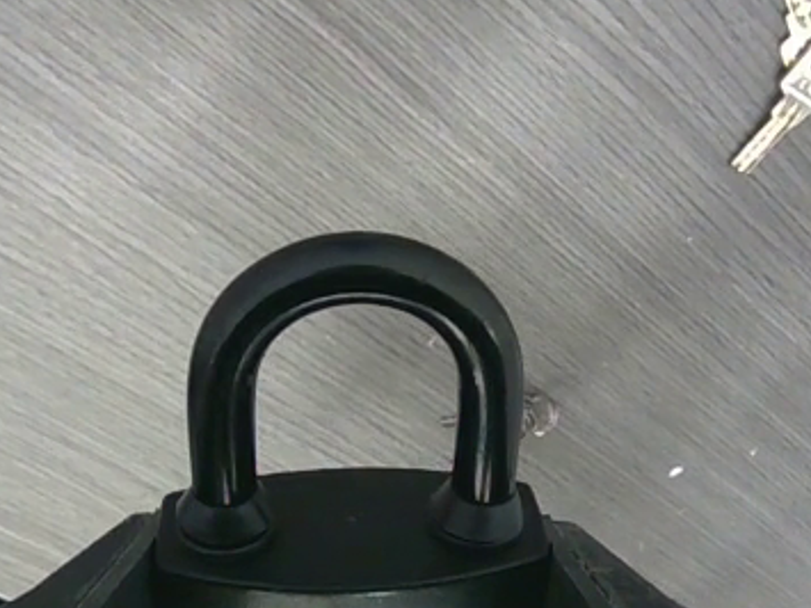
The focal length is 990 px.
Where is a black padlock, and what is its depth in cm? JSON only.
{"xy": [346, 577], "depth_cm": 12.3}
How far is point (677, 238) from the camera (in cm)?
30.5
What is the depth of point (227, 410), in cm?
12.2
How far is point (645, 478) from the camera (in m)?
0.36
